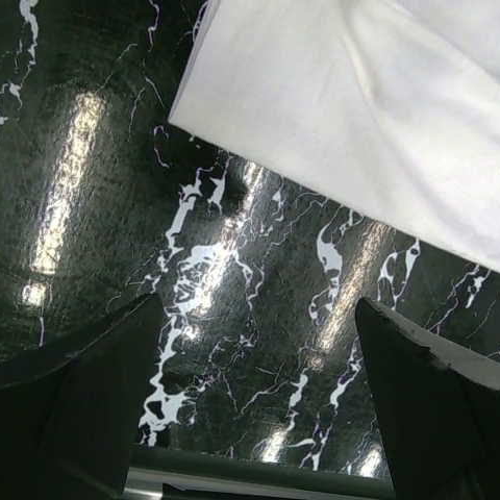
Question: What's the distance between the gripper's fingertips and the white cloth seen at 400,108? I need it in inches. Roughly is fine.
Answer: 7

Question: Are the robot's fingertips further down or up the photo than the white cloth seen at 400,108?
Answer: down

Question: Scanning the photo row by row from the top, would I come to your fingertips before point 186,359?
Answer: yes

